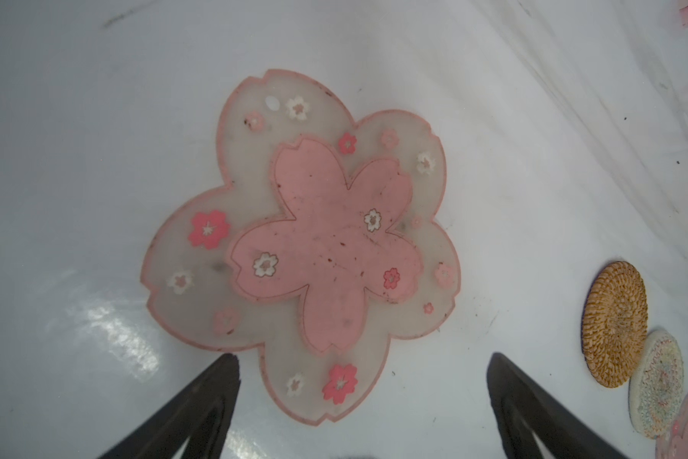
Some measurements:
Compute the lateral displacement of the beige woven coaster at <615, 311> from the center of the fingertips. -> 9.2 in right
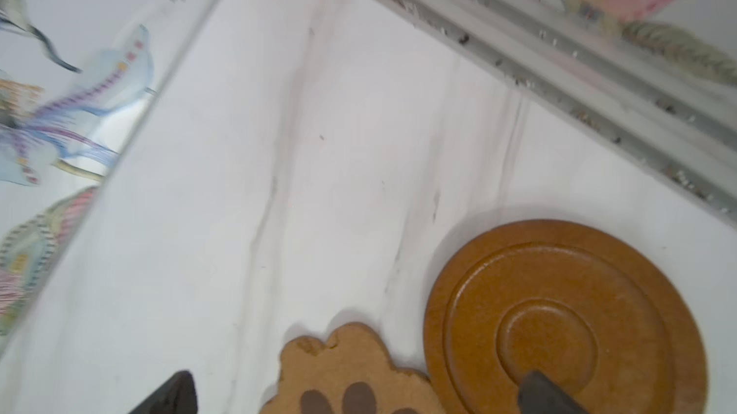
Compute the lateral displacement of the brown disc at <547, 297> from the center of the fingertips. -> 3.6 in right
